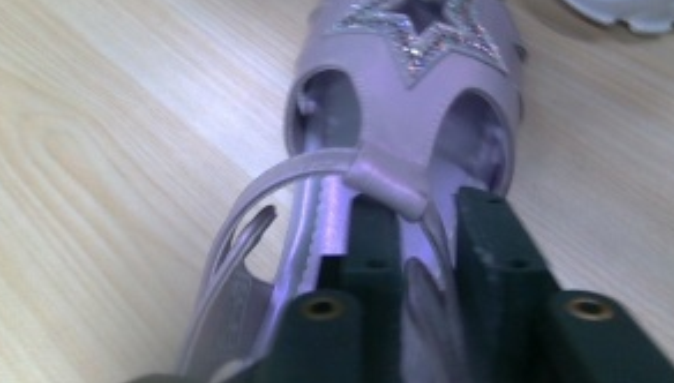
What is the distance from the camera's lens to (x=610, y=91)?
16.7 cm

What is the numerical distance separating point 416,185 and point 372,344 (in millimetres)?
33

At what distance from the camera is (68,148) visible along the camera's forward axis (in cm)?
18.7

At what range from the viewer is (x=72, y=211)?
177 millimetres

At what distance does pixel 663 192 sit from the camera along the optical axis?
15.1 centimetres

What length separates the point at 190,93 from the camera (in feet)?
0.62

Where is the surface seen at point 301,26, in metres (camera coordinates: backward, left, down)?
(-0.194, 0.013, -0.063)

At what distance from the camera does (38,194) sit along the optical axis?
0.18 meters

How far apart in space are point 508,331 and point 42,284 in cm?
15.3

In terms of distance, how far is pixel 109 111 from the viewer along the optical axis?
191 millimetres

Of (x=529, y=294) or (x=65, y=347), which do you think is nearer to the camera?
(x=529, y=294)

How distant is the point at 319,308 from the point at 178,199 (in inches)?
4.44

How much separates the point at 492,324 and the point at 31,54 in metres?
0.21

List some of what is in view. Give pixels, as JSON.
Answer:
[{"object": "glitter star", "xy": [416, 19]}]

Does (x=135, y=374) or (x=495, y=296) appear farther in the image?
(x=135, y=374)

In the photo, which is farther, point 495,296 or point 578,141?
point 578,141

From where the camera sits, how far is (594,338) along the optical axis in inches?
2.43

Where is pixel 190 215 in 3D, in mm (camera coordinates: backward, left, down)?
(-171, 48, 8)
